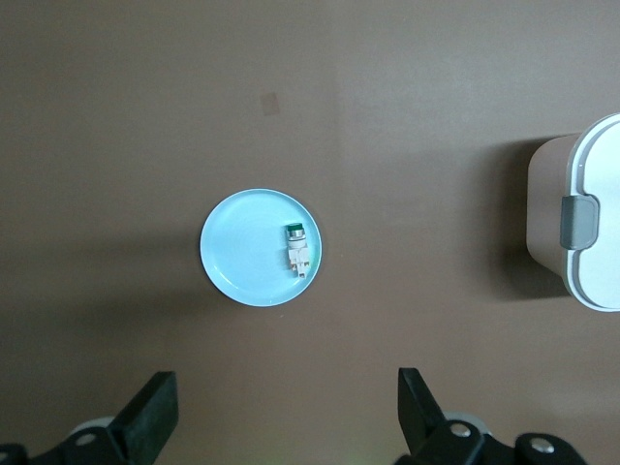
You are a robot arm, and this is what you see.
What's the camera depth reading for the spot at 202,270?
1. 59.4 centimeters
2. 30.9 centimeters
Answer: 1. 59.4 centimeters
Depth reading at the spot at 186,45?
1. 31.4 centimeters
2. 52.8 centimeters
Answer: 2. 52.8 centimeters
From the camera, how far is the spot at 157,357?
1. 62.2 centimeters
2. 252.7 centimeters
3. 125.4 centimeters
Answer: 1. 62.2 centimeters
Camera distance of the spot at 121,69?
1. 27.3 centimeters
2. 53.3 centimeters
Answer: 2. 53.3 centimeters
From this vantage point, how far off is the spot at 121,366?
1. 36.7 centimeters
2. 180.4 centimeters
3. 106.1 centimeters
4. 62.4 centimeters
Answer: 4. 62.4 centimeters
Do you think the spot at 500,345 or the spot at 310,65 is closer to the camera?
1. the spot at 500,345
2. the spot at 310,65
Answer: 2. the spot at 310,65
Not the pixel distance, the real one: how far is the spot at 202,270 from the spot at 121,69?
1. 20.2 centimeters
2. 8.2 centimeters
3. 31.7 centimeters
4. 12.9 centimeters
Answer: 3. 31.7 centimeters
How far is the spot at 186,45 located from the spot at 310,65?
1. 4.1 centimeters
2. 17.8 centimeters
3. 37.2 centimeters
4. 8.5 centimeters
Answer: 2. 17.8 centimeters
